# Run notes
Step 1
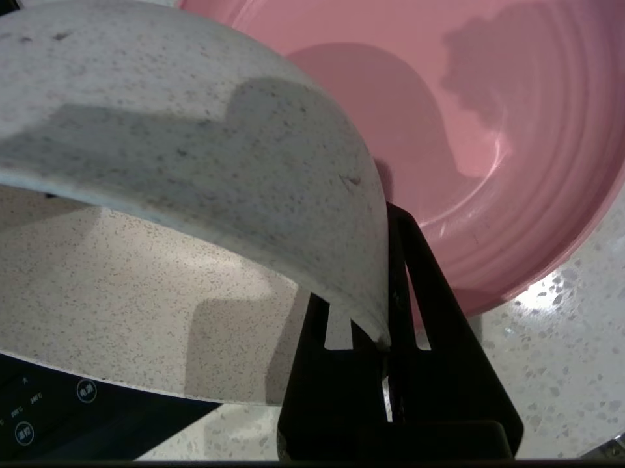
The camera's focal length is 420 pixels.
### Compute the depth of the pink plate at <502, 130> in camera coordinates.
18 cm.

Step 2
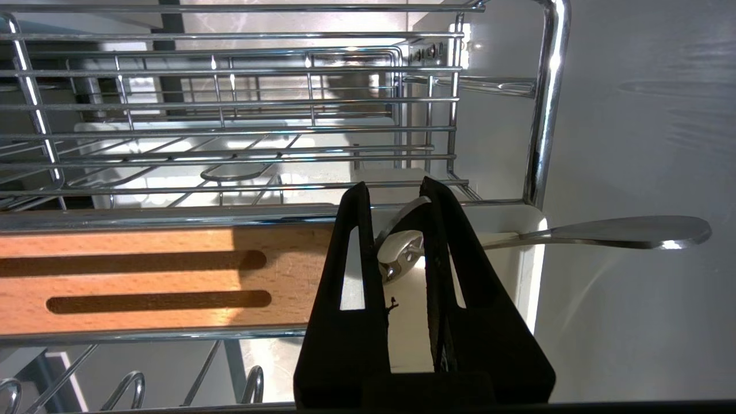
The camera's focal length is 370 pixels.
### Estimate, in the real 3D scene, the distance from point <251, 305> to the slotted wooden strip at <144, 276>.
4 cm.

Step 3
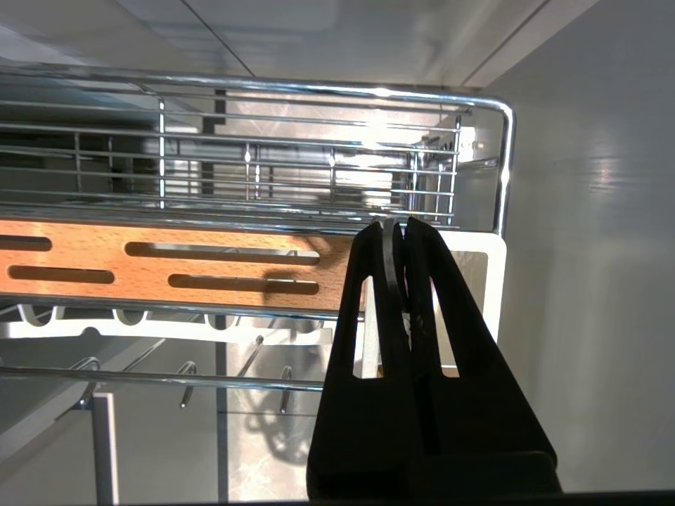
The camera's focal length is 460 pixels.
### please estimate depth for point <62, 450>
42 cm.

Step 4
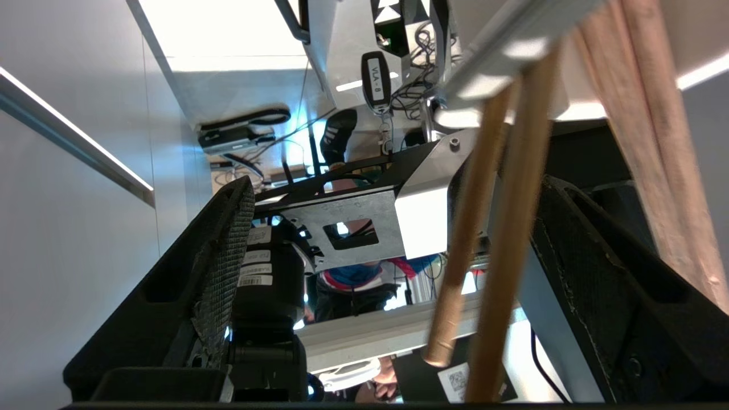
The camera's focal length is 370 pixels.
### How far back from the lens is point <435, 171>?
34 cm.

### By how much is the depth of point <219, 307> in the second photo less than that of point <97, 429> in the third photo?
31 cm.

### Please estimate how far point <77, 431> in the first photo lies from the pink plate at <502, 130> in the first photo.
26 cm.

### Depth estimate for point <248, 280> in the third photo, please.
28 cm.

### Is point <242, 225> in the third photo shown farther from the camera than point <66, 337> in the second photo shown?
Yes.

